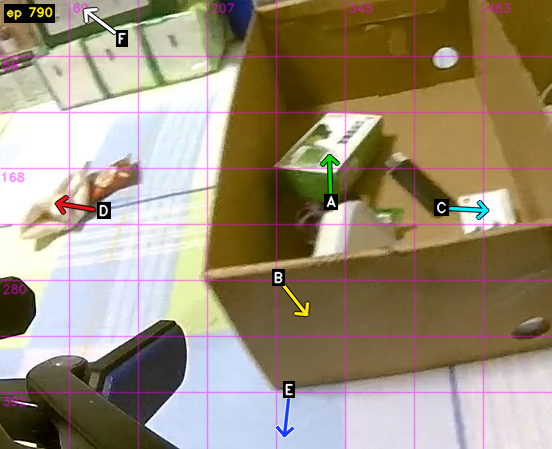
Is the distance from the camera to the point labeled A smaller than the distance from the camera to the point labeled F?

yes

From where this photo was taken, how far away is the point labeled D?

approx. 57 centimeters

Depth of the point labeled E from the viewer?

approx. 37 centimeters

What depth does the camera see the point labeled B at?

approx. 33 centimeters

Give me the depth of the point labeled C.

approx. 41 centimeters

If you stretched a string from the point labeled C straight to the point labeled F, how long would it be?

approx. 55 centimeters

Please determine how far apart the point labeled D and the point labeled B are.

approx. 36 centimeters

